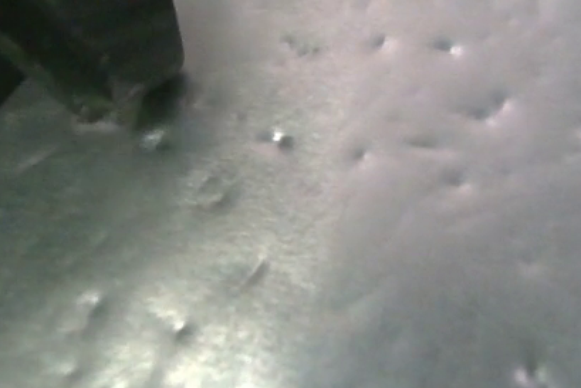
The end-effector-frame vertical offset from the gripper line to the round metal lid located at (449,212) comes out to 4 centimetres up.
